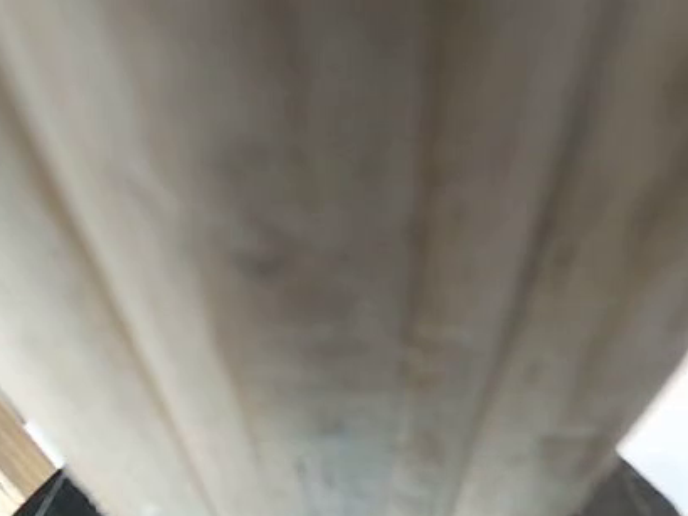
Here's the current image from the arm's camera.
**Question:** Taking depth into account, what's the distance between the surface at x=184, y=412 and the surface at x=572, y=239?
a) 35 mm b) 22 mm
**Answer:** a

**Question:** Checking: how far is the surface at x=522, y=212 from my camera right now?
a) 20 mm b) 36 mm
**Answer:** b

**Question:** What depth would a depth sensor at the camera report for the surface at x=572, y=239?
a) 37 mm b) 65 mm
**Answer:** a

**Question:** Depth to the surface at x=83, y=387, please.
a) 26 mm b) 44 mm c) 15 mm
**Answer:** b

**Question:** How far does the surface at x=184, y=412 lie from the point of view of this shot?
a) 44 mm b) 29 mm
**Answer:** a

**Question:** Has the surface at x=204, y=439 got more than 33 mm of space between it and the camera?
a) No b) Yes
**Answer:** b

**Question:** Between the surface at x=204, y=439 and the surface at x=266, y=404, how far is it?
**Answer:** 8 mm

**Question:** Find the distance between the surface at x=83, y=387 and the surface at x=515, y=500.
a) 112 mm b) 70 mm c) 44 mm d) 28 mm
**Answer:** c

